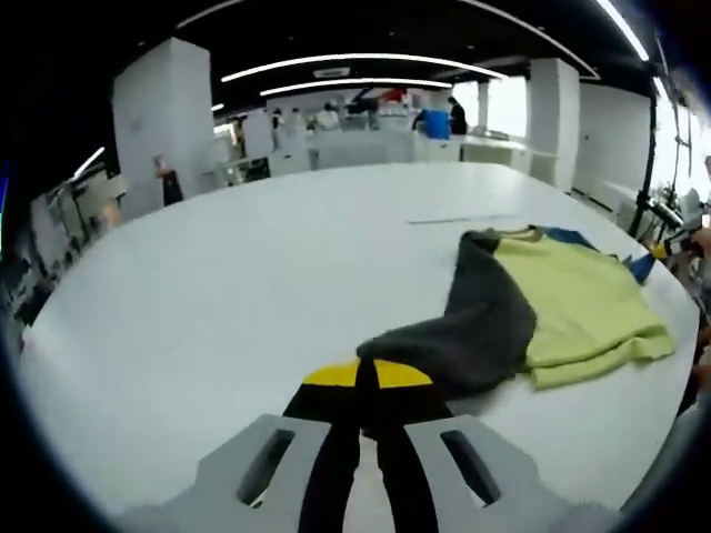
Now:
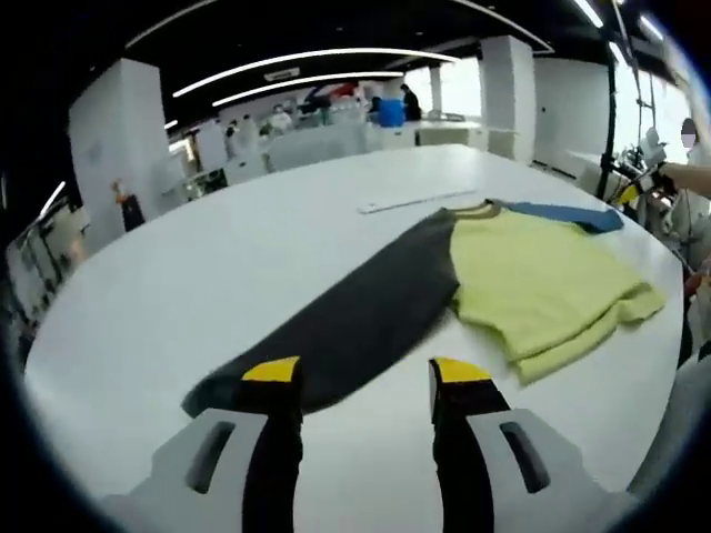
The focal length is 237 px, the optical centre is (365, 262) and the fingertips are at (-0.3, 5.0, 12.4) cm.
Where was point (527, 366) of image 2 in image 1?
[541, 375]
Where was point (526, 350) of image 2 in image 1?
[542, 360]
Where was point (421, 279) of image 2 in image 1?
[462, 292]
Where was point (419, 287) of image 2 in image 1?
[459, 299]
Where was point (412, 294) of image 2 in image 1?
[453, 306]
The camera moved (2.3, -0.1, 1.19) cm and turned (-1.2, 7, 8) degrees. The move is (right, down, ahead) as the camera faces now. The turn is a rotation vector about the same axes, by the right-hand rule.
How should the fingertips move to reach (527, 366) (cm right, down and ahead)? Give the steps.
Match in image 1: (541, 375)
Lens distortion: too large to triangulate
Depth by eye ≈ 16.0 cm
Right of the camera ≈ 14.6 cm
Down from the camera ≈ 9.4 cm
Offset = (right, down, depth) − fingertips = (14.6, 9.4, 16.0) − (-0.3, 5.0, 12.4) = (14.9, 4.4, 3.6) cm
Between the fingers? no
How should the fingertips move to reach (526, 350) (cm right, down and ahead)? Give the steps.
Match in image 1: (542, 360)
Lens distortion: too large to triangulate
Depth by eye ≈ 16.9 cm
Right of the camera ≈ 14.7 cm
Down from the camera ≈ 8.1 cm
Offset = (right, down, depth) − fingertips = (14.7, 8.1, 16.9) − (-0.3, 5.0, 12.4) = (15.0, 3.1, 4.5) cm
Between the fingers? no
